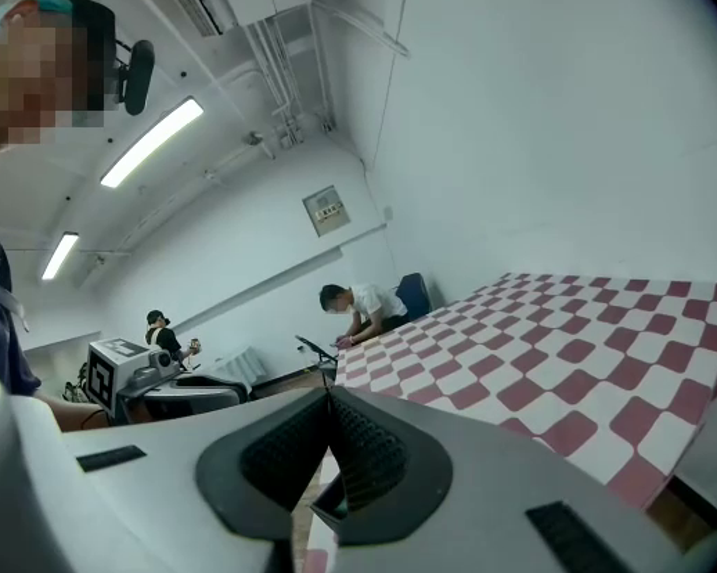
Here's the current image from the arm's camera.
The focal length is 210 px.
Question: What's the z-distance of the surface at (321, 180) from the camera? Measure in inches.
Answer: 101.2 inches

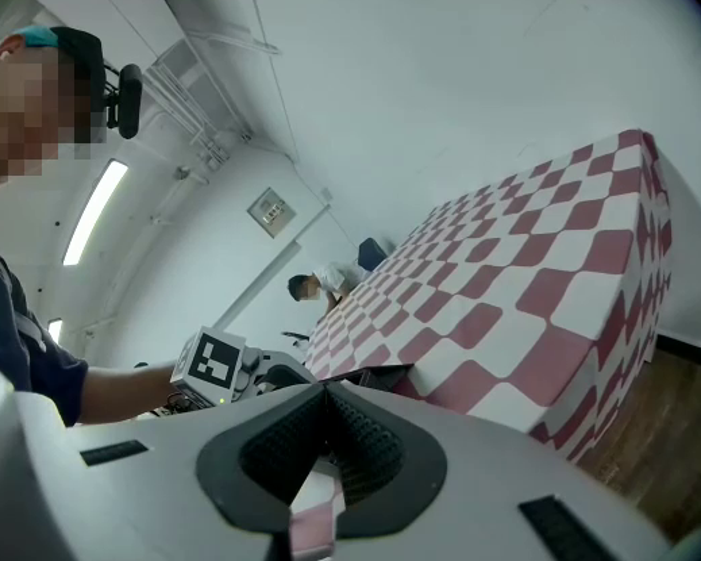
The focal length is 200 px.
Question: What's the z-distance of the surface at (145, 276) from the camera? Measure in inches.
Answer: 92.0 inches

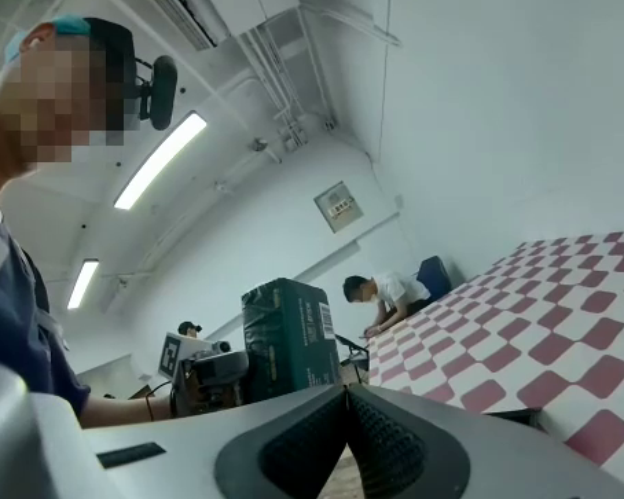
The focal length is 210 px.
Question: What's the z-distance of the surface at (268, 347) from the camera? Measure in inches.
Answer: 7.1 inches

